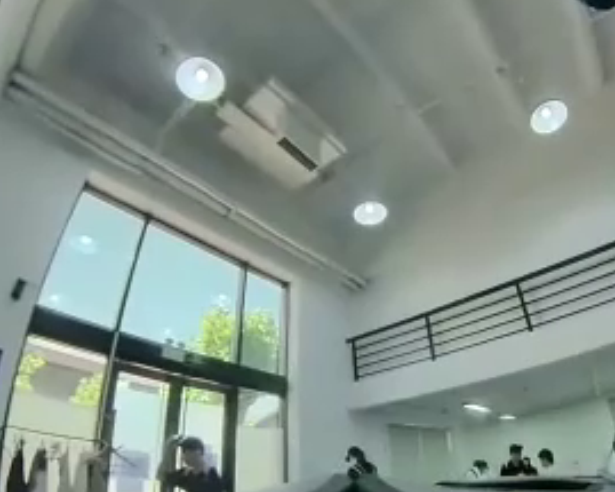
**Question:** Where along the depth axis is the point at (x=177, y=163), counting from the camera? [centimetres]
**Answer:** 397.0 cm

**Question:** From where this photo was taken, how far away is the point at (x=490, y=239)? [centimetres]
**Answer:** 413.9 cm

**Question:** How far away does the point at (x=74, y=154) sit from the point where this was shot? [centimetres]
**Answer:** 340.4 cm

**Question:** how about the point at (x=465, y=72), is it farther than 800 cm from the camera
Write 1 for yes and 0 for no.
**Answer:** 0

